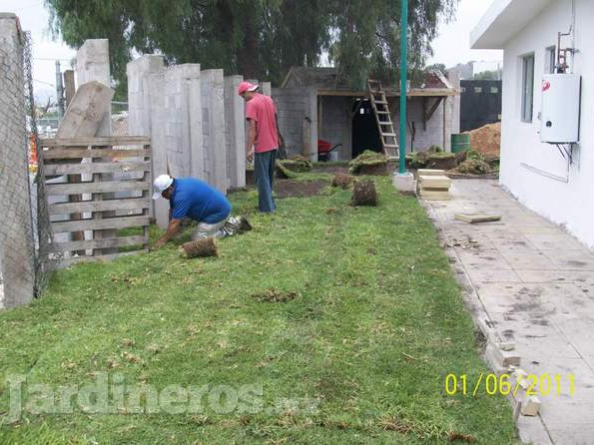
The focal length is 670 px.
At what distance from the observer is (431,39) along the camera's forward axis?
20070 millimetres

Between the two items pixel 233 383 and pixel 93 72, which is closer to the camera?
pixel 233 383

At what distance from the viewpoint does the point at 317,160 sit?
20.2 m

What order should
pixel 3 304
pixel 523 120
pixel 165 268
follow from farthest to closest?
pixel 523 120 > pixel 165 268 > pixel 3 304

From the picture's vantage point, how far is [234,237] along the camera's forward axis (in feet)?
27.4

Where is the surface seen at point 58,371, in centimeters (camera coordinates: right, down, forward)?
(-156, 97, 437)

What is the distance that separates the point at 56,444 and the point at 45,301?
2.73m

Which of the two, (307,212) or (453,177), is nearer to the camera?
(307,212)

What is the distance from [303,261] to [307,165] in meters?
9.33

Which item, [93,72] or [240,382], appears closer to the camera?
[240,382]

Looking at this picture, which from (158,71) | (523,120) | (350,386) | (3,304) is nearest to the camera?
(350,386)

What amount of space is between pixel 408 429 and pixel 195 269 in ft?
12.3

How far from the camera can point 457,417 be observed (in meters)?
3.75

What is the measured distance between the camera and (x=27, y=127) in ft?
20.1

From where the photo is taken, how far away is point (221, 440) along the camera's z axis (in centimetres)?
351

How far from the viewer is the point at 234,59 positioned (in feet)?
62.6

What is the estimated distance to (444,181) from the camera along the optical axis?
11750mm

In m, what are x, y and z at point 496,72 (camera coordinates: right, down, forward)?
(11.68, -8.79, 39.09)

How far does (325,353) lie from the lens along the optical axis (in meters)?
4.63

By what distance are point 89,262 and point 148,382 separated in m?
3.40

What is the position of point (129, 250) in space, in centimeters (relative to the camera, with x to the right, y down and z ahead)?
(-200, 34, 800)

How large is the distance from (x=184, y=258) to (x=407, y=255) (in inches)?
97.4

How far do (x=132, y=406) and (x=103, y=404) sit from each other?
178 mm
